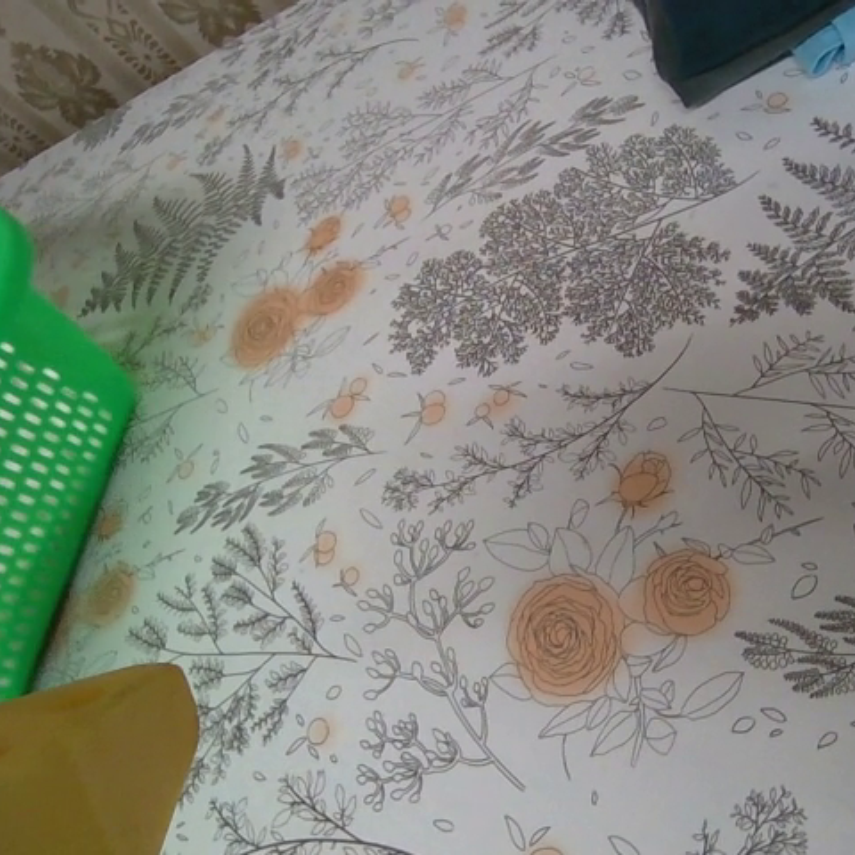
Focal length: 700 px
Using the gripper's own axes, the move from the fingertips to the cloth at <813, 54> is 10.7 cm right, 8.9 cm up and 22.4 cm forward.
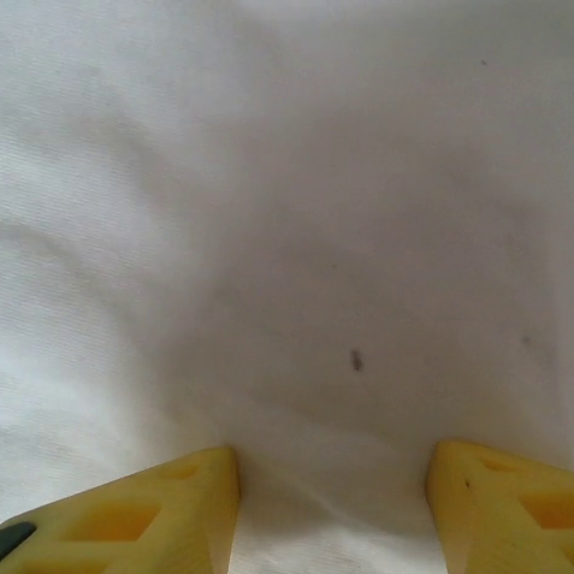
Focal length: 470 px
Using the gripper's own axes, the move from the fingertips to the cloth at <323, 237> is 0.3 cm left, 4.2 cm up and 1.6 cm forward.
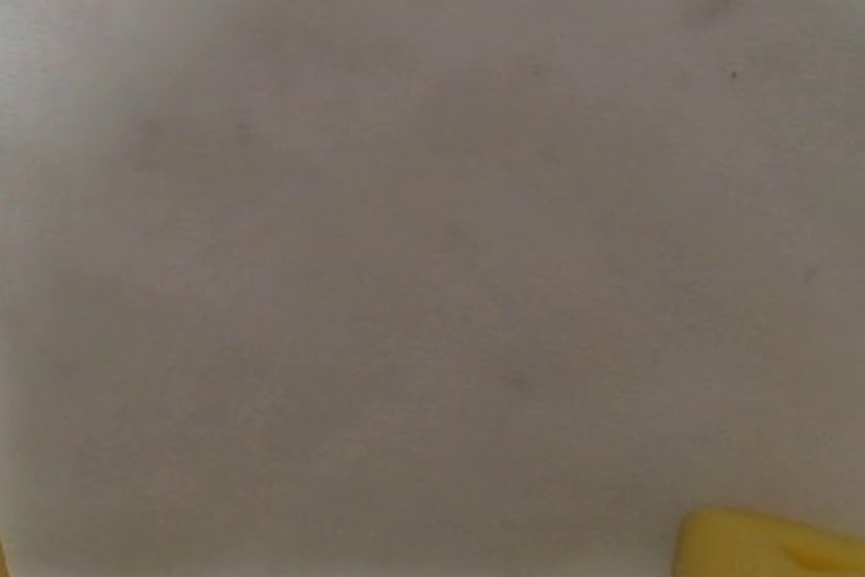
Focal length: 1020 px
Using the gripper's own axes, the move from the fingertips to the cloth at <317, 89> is 0.2 cm left, 3.8 cm up and 2.2 cm forward.
